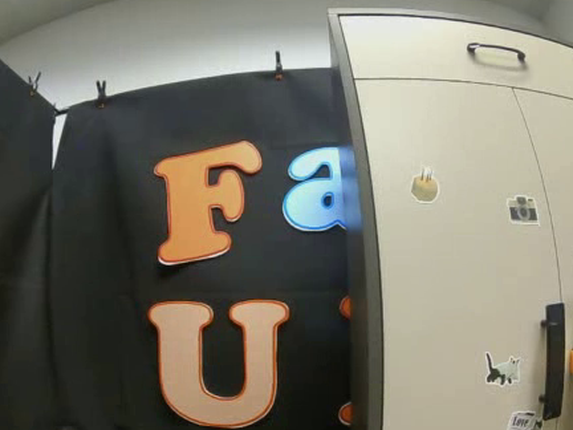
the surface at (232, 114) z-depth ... 114.2 cm
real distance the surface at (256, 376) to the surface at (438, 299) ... 61.0 cm
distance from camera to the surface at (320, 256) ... 96.1 cm
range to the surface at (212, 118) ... 115.4 cm
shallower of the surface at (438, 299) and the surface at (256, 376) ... the surface at (438, 299)
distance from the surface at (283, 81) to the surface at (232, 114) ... 17.8 cm
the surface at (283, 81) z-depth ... 114.2 cm
